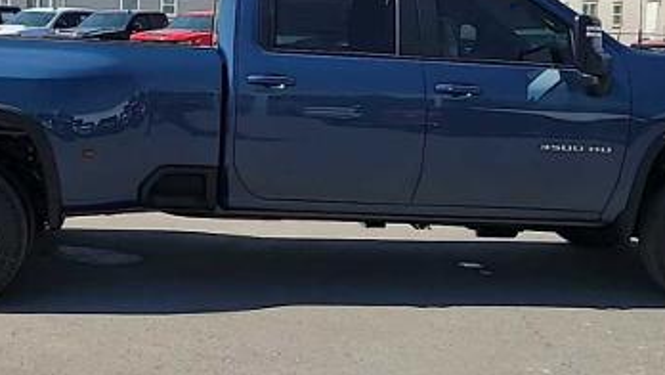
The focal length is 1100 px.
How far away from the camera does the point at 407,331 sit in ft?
19.4

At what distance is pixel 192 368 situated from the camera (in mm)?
5202

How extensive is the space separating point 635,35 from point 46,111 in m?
37.9

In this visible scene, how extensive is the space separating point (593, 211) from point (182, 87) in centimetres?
248

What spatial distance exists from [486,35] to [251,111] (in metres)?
1.46

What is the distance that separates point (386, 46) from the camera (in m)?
6.29

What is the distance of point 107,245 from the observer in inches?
305

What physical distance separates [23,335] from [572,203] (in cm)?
313

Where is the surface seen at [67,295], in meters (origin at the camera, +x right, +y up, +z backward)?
(-1.54, -0.63, -6.40)

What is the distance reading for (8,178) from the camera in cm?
606

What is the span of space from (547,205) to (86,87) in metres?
2.68

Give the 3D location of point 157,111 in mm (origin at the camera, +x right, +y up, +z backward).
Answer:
(-952, 410, -5964)

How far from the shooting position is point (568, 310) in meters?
6.51

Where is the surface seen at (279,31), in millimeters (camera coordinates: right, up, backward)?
(-298, 884, -6227)

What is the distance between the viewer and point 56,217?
6056 millimetres

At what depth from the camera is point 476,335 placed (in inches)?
233

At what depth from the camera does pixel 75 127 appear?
231 inches

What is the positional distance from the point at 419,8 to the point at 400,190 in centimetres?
106

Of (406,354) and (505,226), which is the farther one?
(505,226)
